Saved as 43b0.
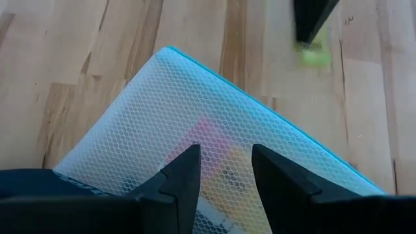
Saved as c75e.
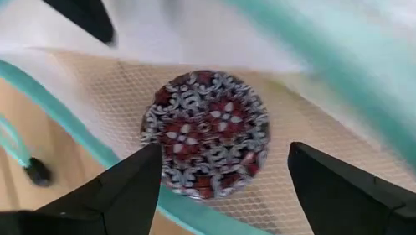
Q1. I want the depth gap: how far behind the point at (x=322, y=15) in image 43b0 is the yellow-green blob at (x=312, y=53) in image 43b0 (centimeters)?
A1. 6.6

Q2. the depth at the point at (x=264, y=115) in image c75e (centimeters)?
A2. 12.4

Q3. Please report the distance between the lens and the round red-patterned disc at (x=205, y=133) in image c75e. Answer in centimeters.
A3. 12.5

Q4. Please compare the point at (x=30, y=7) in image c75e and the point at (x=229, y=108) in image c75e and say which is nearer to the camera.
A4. point at (x=229, y=108) in image c75e

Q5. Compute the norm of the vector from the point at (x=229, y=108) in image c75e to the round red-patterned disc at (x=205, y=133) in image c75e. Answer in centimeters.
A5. 1.6

